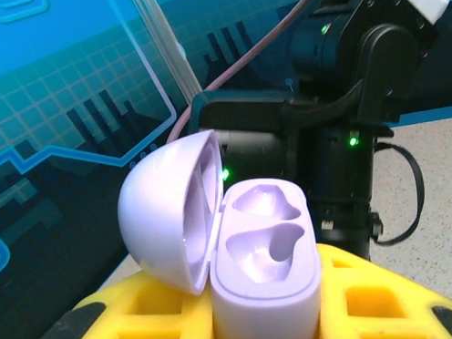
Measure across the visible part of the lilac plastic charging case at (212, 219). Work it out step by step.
Physical span ≈ 4.4 cm
Endpoints: (152, 152), (314, 332)
Apparent span = sqrt((314 - 152)^2 + (332 - 152)^2) = 242 px
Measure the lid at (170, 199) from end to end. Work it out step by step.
Physical span ≈ 2.7 cm
Endpoints: (161, 280), (177, 140)
Apparent span = sqrt((177 - 161)^2 + (280 - 140)^2) = 141 px
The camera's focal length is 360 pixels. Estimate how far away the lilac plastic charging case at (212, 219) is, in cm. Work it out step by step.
Depth = focal length * physical span / apparent span = 360 * 4.4 / 242 = 6.5 cm
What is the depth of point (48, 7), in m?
0.683
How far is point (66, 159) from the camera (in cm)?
66.9
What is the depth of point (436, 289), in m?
0.388
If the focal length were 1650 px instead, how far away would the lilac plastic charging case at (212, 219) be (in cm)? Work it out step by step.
Depth = focal length * physical span / apparent span = 1650 * 4.4 / 242 = 30.0 cm
